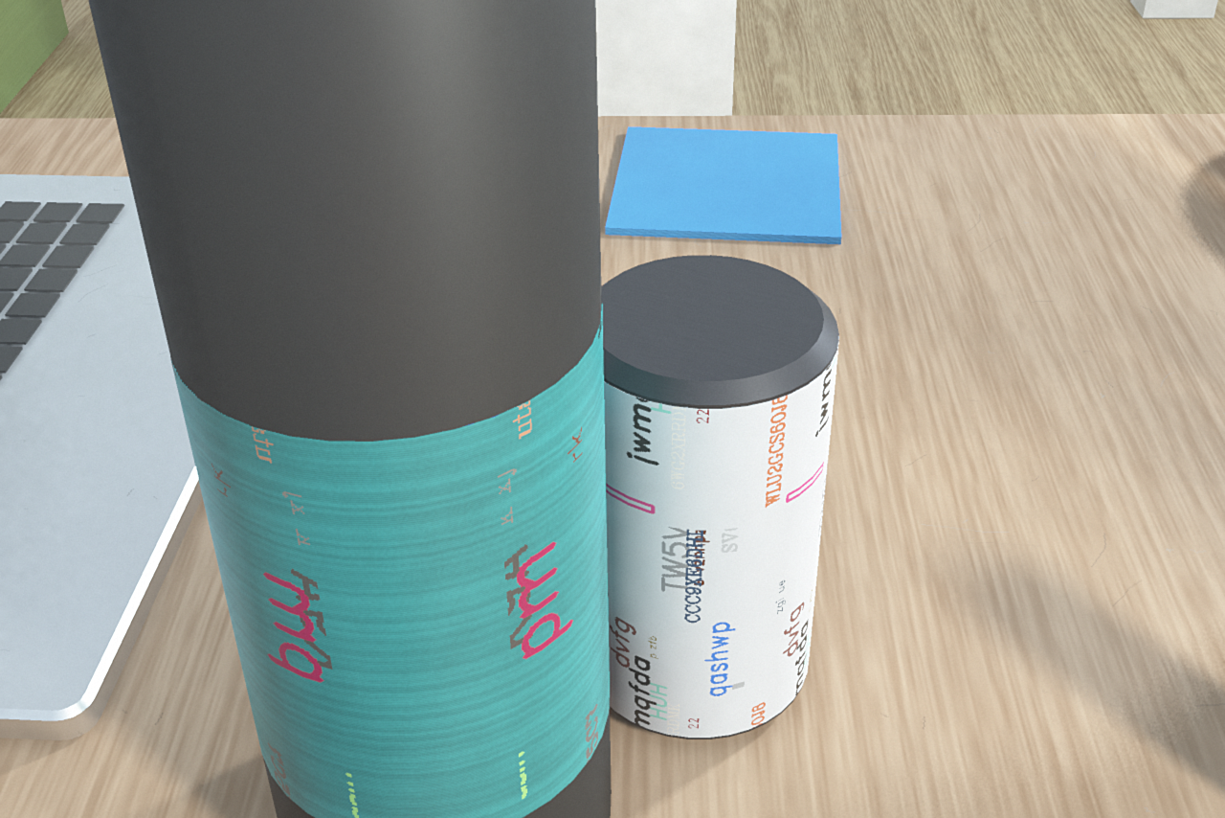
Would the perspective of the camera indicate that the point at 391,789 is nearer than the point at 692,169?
Yes

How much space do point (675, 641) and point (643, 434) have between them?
0.217ft

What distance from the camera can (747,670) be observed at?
38.8cm

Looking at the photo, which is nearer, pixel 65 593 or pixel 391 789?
pixel 391 789

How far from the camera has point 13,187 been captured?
65.7cm

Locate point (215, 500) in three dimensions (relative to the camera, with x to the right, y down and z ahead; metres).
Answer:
(-0.080, 0.018, 0.292)

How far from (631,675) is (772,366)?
0.343ft

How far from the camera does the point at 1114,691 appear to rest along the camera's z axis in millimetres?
419

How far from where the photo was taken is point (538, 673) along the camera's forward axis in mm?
314

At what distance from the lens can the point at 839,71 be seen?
101.84 inches

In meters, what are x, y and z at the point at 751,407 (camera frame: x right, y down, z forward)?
(0.032, 0.000, 0.336)

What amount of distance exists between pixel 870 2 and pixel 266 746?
107.54 inches

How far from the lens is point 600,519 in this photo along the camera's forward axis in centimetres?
31.9

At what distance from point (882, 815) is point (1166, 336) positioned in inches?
10.66

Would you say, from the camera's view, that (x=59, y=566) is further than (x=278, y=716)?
Yes

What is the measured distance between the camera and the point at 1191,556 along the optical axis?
465 millimetres

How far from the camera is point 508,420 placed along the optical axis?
0.271 metres
